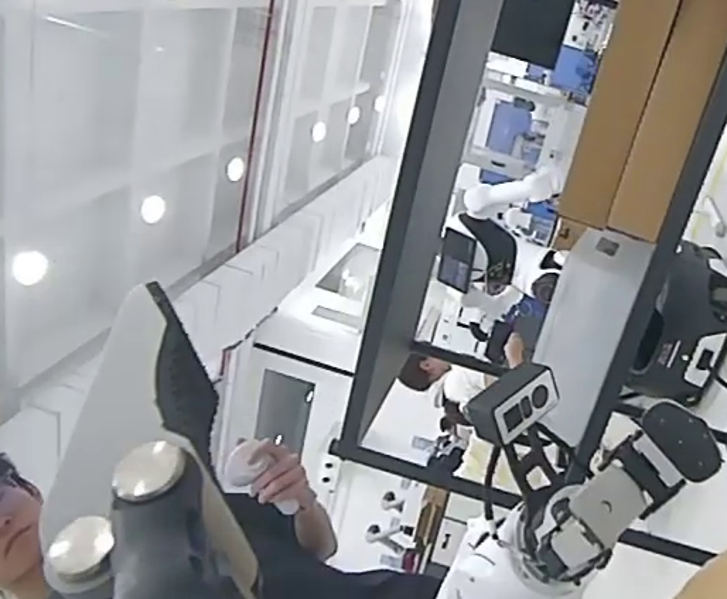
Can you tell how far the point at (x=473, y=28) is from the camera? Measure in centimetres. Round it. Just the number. 78
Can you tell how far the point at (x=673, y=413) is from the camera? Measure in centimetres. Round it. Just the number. 43
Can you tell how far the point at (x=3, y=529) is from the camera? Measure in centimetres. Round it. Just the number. 101
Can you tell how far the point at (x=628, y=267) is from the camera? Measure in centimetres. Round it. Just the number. 77
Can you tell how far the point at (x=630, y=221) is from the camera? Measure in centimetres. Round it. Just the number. 73
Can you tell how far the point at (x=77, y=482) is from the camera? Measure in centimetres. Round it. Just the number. 10
